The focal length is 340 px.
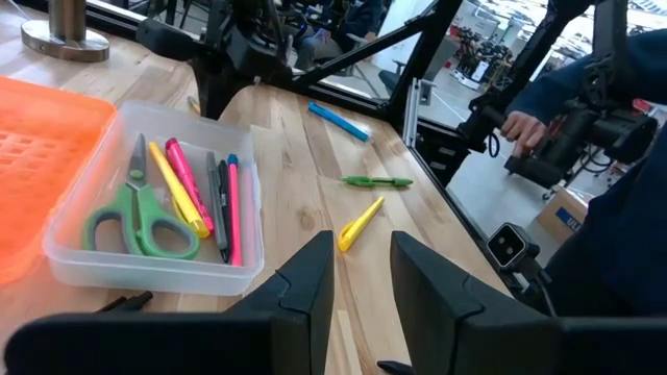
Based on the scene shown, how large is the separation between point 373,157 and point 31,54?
1.598ft

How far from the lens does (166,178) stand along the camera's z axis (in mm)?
312

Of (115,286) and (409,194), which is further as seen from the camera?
(409,194)

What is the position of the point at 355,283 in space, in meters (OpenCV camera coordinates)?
(0.019, 0.087, 0.315)

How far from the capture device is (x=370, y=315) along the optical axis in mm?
291

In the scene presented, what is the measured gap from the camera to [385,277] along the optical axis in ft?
1.108

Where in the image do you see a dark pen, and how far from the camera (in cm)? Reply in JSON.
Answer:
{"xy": [217, 203], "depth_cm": 31.2}

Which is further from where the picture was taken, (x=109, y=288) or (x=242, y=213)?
(x=242, y=213)

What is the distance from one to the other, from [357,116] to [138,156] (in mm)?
484

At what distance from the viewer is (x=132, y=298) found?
22.0 centimetres

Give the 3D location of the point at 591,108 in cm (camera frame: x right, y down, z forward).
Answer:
(34.0, -10.9, 44.4)

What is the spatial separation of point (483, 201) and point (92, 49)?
9.639ft

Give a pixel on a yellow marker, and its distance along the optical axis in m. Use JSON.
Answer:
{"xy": [178, 188], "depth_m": 0.305}

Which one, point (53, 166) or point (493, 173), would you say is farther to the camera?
point (493, 173)

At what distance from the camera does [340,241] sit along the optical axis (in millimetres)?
349

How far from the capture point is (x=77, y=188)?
238 millimetres

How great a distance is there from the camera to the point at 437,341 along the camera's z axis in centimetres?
7.0

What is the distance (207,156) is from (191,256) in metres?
0.157

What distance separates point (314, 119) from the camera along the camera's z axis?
61.0 centimetres
